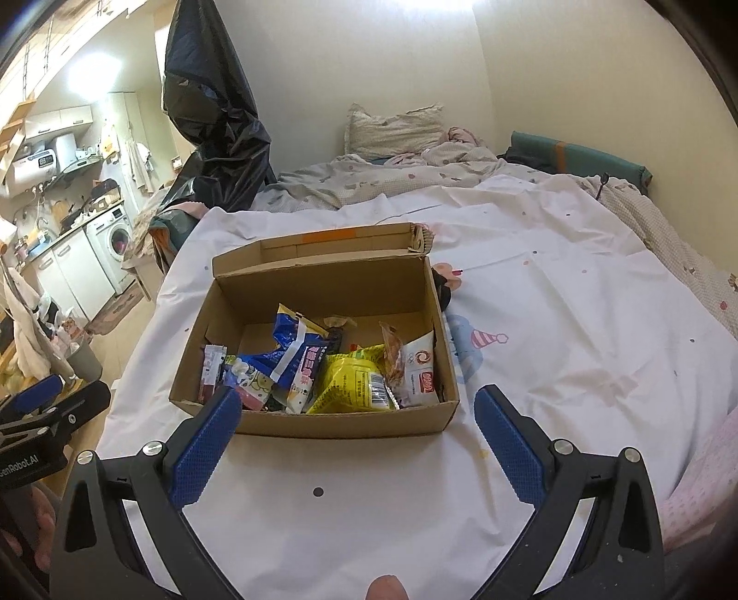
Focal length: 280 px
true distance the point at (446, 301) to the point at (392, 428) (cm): 24.2
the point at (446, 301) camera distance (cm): 42.7
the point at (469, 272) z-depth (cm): 47.7
